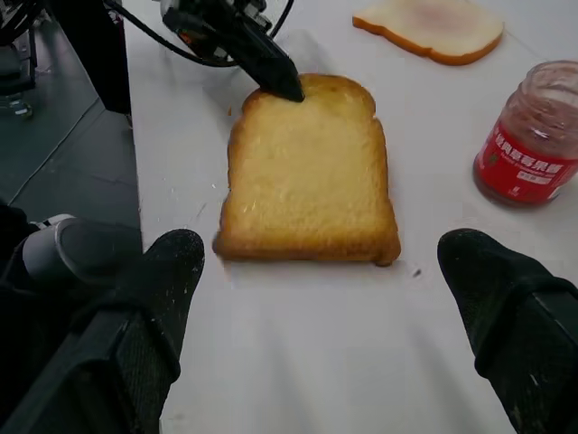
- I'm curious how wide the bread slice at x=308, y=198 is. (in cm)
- Close to 11.1 cm.
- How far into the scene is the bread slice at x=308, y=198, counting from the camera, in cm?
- Around 23.2 cm.
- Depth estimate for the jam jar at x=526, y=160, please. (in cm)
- That's 22.1 cm.
